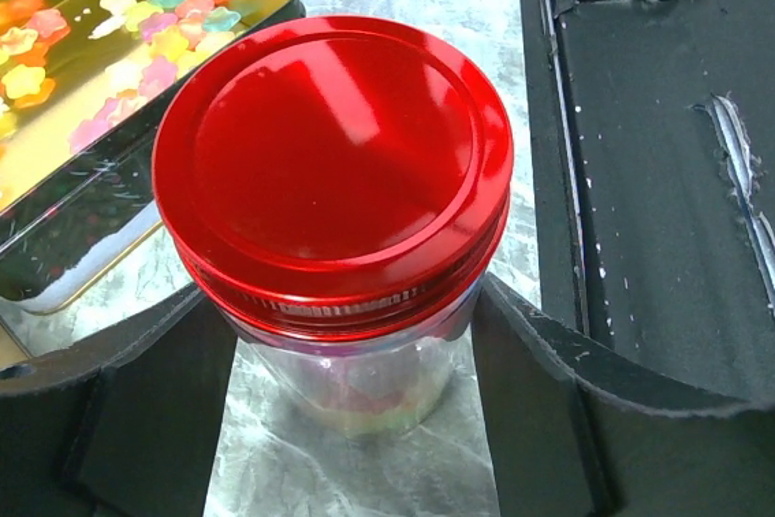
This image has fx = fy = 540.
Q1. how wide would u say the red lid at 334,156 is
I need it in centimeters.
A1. 6 centimeters

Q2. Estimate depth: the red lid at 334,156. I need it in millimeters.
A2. 89 millimeters

